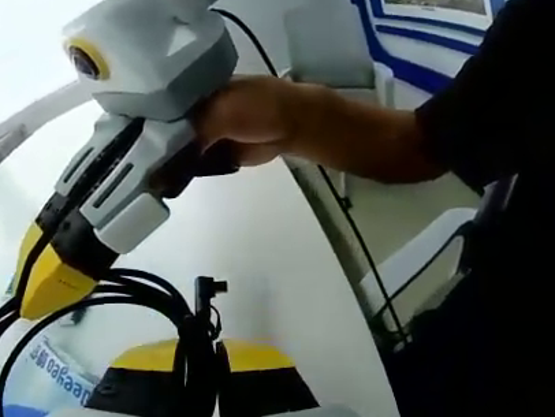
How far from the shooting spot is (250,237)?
0.27m

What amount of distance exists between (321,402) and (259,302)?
9.2 centimetres

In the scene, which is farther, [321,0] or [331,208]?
[321,0]

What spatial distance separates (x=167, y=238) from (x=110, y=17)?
0.24 m

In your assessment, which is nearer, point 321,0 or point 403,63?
point 403,63

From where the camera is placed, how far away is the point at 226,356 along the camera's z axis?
0.09m

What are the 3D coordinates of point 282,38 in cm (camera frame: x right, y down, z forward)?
(9.6, -123.8, 189.1)

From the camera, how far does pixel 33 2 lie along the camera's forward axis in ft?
3.82

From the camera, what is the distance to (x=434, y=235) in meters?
0.44

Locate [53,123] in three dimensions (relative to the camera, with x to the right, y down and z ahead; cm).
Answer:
(-113.6, -45.6, 113.4)

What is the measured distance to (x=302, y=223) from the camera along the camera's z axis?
0.28 metres

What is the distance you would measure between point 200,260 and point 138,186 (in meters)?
0.15

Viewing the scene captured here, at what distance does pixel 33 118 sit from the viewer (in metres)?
1.68

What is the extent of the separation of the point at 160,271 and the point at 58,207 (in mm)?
141

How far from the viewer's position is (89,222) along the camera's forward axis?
0.11 metres

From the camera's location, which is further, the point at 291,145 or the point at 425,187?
the point at 425,187

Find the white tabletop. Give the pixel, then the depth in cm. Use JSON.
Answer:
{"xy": [227, 229], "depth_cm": 28.5}

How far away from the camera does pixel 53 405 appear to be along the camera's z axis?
12.9 centimetres
